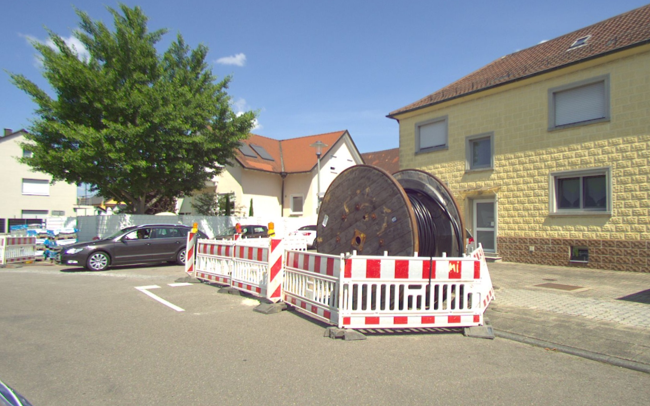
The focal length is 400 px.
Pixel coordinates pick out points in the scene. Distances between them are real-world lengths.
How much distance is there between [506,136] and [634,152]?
4.19 m

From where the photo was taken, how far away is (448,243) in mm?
6583

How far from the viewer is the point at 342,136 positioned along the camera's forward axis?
102 ft

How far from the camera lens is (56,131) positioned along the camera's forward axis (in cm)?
1626

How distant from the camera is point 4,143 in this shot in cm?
3636

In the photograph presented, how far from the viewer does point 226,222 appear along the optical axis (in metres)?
22.3

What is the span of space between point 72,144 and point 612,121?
22.4 meters

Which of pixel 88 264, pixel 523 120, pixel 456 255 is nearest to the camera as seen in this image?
pixel 456 255

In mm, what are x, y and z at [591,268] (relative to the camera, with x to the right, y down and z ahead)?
(8509, 2020, 12457)

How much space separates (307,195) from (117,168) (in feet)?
40.2

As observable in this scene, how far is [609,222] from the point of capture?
12.2 m

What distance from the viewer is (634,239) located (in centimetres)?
1158

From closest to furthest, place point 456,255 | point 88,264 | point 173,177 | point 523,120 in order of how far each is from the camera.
point 456,255 → point 88,264 → point 523,120 → point 173,177

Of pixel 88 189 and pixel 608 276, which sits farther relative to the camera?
pixel 88 189

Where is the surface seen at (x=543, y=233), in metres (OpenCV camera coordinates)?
(7.67, 1.02, 13.76)

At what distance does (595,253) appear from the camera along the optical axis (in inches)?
488

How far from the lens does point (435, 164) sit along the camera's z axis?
58.0 ft

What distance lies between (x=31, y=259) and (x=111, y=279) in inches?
310

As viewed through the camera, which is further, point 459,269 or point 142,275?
point 142,275

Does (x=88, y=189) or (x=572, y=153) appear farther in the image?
(x=88, y=189)

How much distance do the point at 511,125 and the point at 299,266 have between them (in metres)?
11.7

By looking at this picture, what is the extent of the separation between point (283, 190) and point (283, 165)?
1.86m

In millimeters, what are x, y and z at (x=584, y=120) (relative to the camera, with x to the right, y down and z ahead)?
(8585, -2644, 12971)
